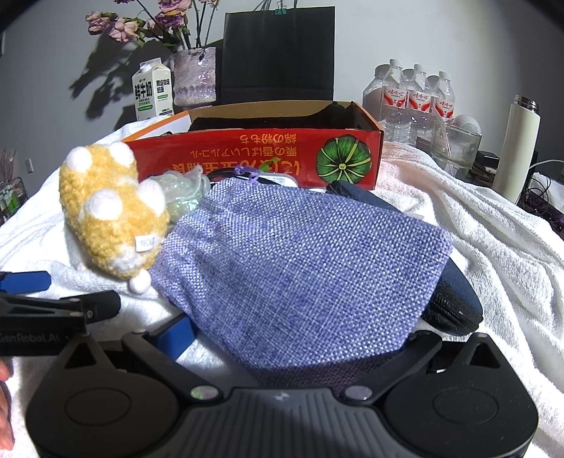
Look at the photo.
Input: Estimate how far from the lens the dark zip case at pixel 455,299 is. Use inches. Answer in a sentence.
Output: The camera sees the dark zip case at pixel 455,299 at a depth of 3.9 in.
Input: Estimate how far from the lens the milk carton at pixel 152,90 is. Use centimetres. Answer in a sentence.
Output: The milk carton at pixel 152,90 has a depth from the camera of 45.7 cm.
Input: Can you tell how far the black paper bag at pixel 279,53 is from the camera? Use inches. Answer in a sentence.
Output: The camera is separated from the black paper bag at pixel 279,53 by 16.9 in.
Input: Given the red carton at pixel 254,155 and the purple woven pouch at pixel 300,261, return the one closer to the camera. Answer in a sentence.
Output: Depth-wise, of the red carton at pixel 254,155 and the purple woven pouch at pixel 300,261, the nearer is the purple woven pouch.
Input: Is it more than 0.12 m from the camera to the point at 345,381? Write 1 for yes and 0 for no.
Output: 0
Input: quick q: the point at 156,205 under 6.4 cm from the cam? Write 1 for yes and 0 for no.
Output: 0
